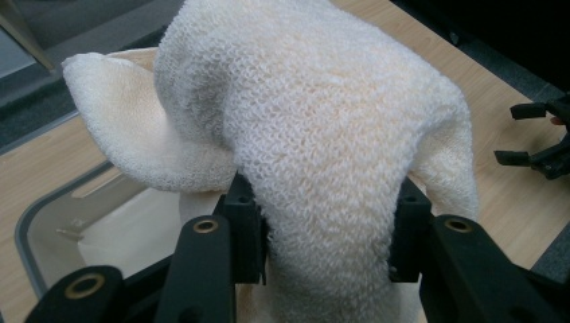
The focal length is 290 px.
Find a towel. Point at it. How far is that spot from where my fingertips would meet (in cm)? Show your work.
Where the fingertips would meet: pixel (310, 181), depth ≈ 11.4 cm
Towel: pixel (292, 98), depth ≈ 7.4 cm
Ahead = object depth - fingertip depth = 7.4 - 11.4 = -4.0 cm
Right of the fingertips ≈ -0.8 cm
Down from the fingertips ≈ -2.3 cm
Straight-line distance = √(ahead² + right² + down²) = √((-4.0)² + (-0.8)² + (-2.3)²) = 4.7 cm
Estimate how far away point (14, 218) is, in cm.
39.8
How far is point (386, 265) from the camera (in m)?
0.08
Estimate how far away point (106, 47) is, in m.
1.31
